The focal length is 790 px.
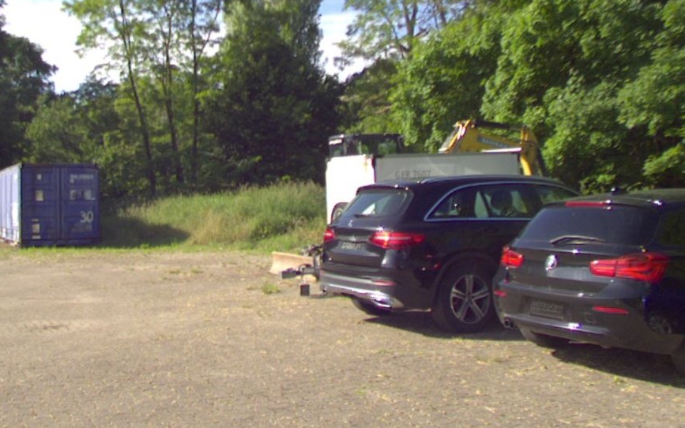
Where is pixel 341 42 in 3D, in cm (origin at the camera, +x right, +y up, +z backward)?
(-11, 747, -3583)

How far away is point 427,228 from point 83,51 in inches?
1388

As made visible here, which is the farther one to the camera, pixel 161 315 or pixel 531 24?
pixel 531 24

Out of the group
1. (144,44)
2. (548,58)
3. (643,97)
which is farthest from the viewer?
(144,44)

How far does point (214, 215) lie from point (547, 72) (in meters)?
10.8

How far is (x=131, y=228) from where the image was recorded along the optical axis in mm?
24947

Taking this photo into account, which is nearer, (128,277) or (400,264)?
(400,264)

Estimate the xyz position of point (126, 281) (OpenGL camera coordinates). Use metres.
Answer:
(-3.73, -1.16, -13.31)

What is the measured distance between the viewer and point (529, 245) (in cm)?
716

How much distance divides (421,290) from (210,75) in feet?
97.3

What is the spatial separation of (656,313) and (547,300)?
1096 millimetres

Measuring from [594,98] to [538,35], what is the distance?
3373 mm

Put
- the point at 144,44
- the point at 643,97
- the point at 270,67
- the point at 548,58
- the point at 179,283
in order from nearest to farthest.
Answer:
the point at 179,283 < the point at 643,97 < the point at 548,58 < the point at 144,44 < the point at 270,67

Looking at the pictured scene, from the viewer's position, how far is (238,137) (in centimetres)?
4287

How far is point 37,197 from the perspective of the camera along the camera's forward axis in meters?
22.9

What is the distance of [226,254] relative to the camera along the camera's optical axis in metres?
19.1

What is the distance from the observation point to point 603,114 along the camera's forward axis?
2153 cm

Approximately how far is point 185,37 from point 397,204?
36.5 metres

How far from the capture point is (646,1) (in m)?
21.1

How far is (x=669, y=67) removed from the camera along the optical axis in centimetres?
1959

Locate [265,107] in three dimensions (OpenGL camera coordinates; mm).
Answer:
(-3829, 5115, -38601)

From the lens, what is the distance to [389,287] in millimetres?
8269
